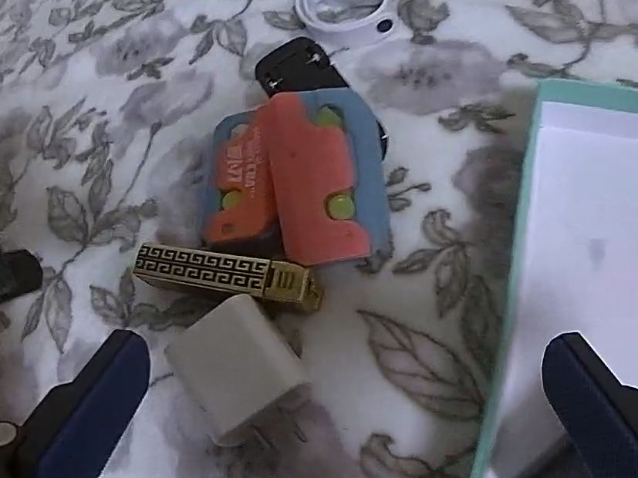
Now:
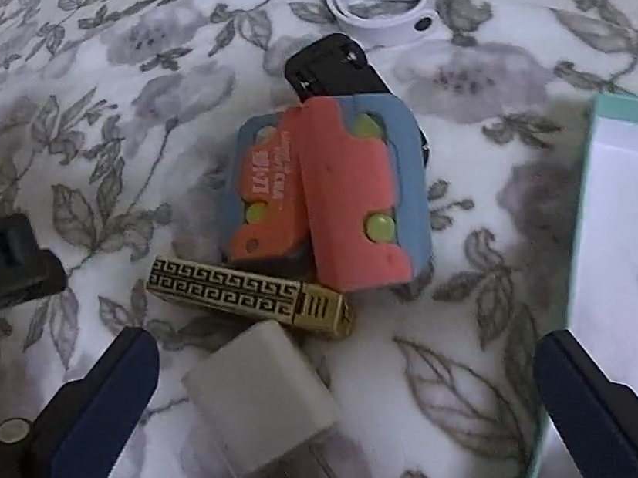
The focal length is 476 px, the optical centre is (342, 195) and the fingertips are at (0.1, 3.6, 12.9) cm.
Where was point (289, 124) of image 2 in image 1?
[259, 120]
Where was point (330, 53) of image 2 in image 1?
[296, 55]
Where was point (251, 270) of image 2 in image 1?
[226, 251]
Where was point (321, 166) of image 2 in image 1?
[286, 154]
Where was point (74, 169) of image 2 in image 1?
[67, 173]
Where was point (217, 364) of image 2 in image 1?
[196, 335]
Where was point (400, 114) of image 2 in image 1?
[357, 106]
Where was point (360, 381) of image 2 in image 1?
[328, 350]
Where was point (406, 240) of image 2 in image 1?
[365, 218]
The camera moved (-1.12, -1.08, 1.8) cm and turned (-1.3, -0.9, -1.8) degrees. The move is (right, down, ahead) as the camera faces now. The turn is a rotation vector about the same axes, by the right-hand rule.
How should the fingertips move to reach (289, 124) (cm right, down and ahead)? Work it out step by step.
In image 1: (259, 120)
Lens distortion: small
With the camera's turn undone = (259, 120) rotated by (1.3, 0.9, 1.8) degrees = (269, 107)
Disparity in x = 269 − 289 = -20 px
Pixels from centre = 269 − 342 = -73 px
Depth = (focal length × move right − pixels from centre × move ahead) / disparity = (476 × (-1.12) − (-73) × 1.8) / (-20) = (-533.12 − (-131.4)) / (-20) = -401.72 / (-20) = 20.1 cm
Right of the camera = (x − centre x) × depth / focal length = (289 − 342) × 20.1 / 476 = -2.2 cm
Down from the camera = (y − centre y) × depth / focal length = (124 − 195) × 20.1 / 476 = -3.0 cm
From the fingertips = (right, down, depth) − fingertips = (-2.2, -3.0, 20.1) − (0.1, 3.6, 12.9) = (-2.3, -6.6, 7.2) cm
Is that point where the fingertips would close? no
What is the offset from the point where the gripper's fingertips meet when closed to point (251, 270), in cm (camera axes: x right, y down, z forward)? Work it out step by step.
In image 1: (226, 251)
Lens distortion: small
With the camera's turn undone = (226, 251) rotated by (1.3, 0.9, 1.8) degrees = (233, 236)
Disparity in y = 236 − 270 = -34 px
Pixels from centre = 236 − 195 = 41 px
Depth = (focal length × move down − pixels from centre × move ahead) / disparity = (476 × (-1.08) − 41 × 1.8) / (-34) = (-514.08 − 73.8) / (-34) = -587.88 / (-34) = 17.3 cm
Right of the camera = (x − centre x) × depth / focal length = (251 − 342) × 17.3 / 476 = -3.3 cm
Down from the camera = (y − centre y) × depth / focal length = (270 − 195) × 17.3 / 476 = 2.7 cm
From the fingertips = (right, down, depth) − fingertips = (-3.3, 2.7, 17.3) − (0.1, 3.6, 12.9) = (-3.4, -0.9, 4.4) cm
Is that point where the fingertips would close? no
